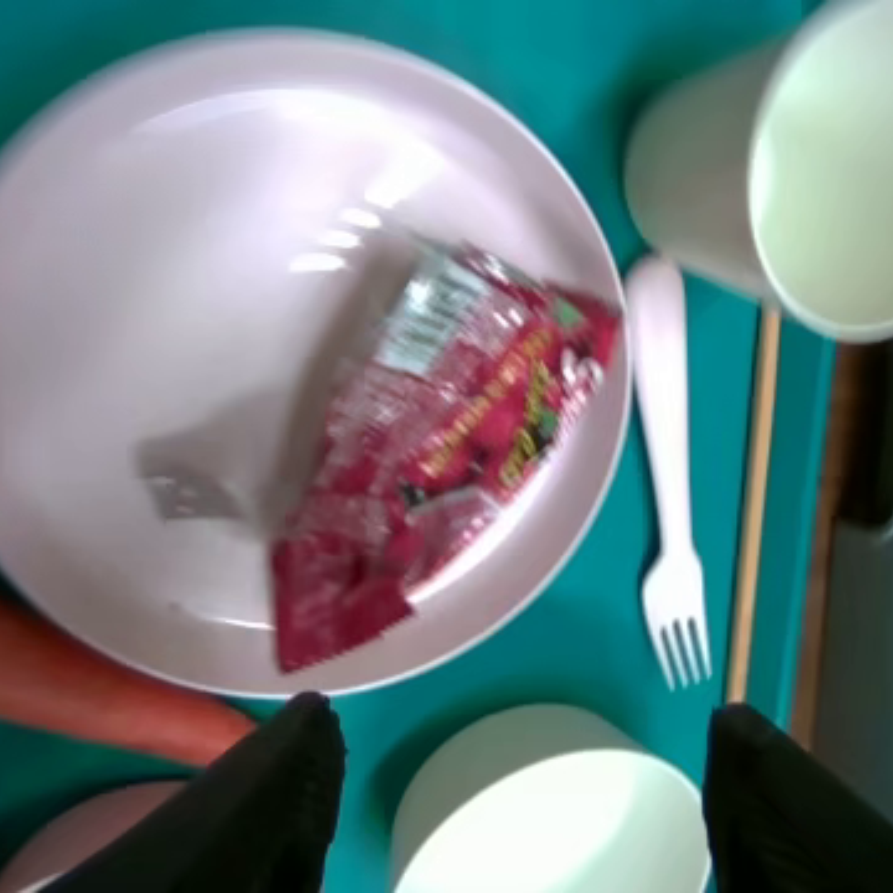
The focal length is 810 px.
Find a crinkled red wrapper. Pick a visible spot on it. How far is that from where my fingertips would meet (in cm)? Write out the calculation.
Where the fingertips would meet: pixel (516, 735), depth: about 9.5 cm
Crinkled red wrapper: pixel (460, 405), depth: about 22.1 cm
Forward = object depth - fingertip depth = 22.1 - 9.5 = 12.6 cm
Right of the fingertips: about -1.7 cm
Down from the fingertips: about -4.6 cm
Distance = sqrt(forward^2 + right^2 + down^2) = sqrt(12.6^2 + (-1.7)^2 + (-4.6)^2) = 13.5 cm
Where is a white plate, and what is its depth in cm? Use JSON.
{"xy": [172, 239], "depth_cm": 21.4}
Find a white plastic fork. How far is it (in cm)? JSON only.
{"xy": [675, 581], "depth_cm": 30.0}
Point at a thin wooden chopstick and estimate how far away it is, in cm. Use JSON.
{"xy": [762, 410], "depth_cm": 29.3}
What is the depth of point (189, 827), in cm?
6.2
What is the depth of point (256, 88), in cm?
20.2
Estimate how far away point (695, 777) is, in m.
0.343
